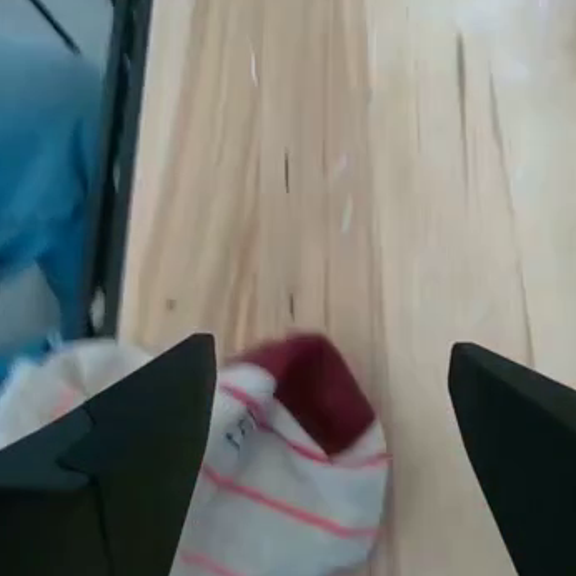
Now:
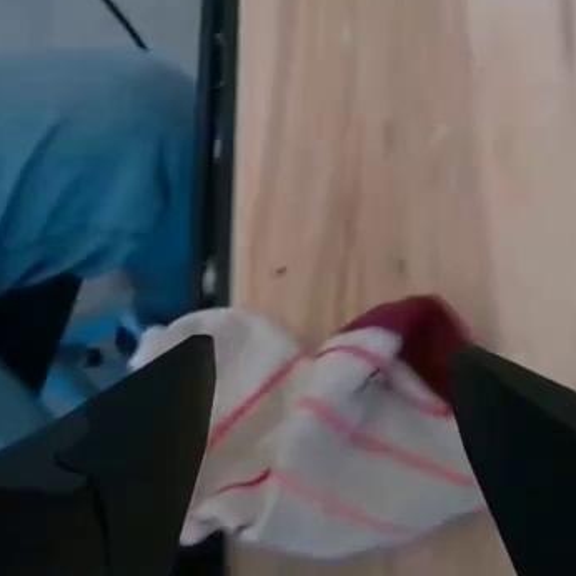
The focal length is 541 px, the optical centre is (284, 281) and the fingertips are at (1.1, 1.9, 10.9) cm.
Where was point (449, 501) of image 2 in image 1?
[326, 554]
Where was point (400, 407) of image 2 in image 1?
[280, 450]
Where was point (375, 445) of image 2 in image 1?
[250, 494]
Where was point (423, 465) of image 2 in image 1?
[300, 515]
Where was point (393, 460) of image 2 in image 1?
[269, 511]
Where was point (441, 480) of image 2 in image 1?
[319, 531]
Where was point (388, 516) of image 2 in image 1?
[264, 566]
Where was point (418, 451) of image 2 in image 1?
[295, 500]
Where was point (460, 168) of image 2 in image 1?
[355, 201]
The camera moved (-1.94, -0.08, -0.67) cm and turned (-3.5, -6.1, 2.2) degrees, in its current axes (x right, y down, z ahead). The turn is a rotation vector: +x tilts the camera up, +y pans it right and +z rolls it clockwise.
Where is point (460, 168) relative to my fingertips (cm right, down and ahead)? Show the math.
Same point in image 1: (355, 201)
Lens distortion: small
Corrected for the turn = (355, 201) rotated by (3.5, 6.1, -2.2) degrees = (412, 161)
Shift in x = 412 − 460 = -48 px
Pixels from centre = 412 − 284 = 128 px
Depth = (focal length × move right − pixels from centre × move ahead) / shift = (541 × (-1.94) − 128 × (-0.67)) / (-48) = (-1049.54 − (-85.76)) / (-48) = -963.78 / (-48) = 20.1 cm
Right of the camera = (x − centre x) × depth / focal length = (460 − 284) × 20.1 / 541 = 6.5 cm
Down from the camera = (y − centre y) × depth / focal length = (168 − 281) × 20.1 / 541 = -4.2 cm
From the fingertips = (right, down, depth) − fingertips = (6.5, -4.2, 20.1) − (1.1, 1.9, 10.9) = (5.4, -6.1, 9.2) cm
Would closing now pinch that exact spot? no
